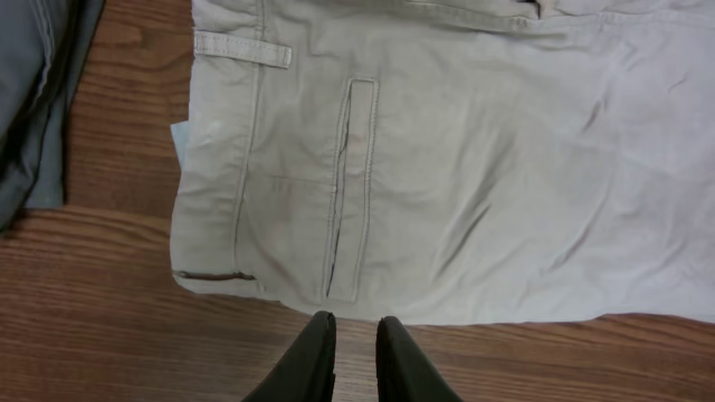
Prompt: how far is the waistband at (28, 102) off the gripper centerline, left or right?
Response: 0.181 m to the left

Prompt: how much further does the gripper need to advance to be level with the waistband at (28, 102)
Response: 0.131 m

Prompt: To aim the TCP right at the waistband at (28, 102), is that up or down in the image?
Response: up

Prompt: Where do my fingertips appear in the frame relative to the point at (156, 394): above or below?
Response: above

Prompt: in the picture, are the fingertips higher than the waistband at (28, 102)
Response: no

